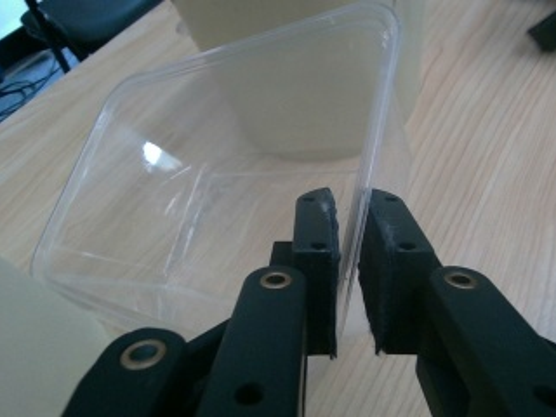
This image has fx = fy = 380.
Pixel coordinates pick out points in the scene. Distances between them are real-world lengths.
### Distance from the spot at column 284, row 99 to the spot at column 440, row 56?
I get 5.9 in.

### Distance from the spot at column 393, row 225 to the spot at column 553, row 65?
I get 10.0 in.

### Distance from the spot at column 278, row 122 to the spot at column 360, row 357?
I get 5.6 in.

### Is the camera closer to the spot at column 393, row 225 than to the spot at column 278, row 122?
Yes.

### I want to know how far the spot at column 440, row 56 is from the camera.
Looks like 11.1 in.

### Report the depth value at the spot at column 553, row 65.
Estimated at 9.7 in.

